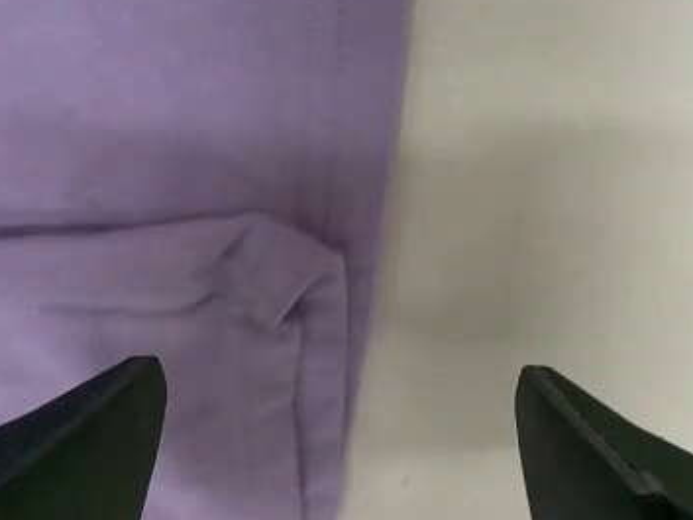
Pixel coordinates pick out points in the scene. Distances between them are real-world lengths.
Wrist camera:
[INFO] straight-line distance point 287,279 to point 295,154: 3.4 centimeters
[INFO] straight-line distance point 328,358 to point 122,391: 8.5 centimeters
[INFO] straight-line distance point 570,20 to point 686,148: 4.2 centimeters
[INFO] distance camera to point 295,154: 17.5 centimeters
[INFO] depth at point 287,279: 19.3 centimeters
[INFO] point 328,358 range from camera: 20.7 centimeters
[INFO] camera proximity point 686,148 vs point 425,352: point 686,148
